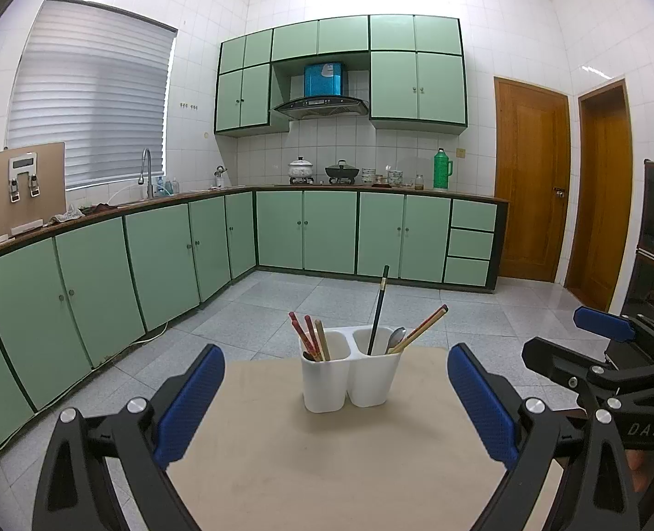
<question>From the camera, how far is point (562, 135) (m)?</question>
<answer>I'd say 1.860 metres.</answer>
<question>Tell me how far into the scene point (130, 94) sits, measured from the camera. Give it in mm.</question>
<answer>Around 1419 millimetres.</answer>
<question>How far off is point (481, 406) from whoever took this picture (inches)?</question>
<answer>Approximately 3.2 inches.</answer>
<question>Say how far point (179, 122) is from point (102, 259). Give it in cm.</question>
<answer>That's roughly 153.9 centimetres.</answer>
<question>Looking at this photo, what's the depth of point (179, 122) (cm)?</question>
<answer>199.0 centimetres, roughly.</answer>
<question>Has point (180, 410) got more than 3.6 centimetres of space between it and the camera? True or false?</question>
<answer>True</answer>
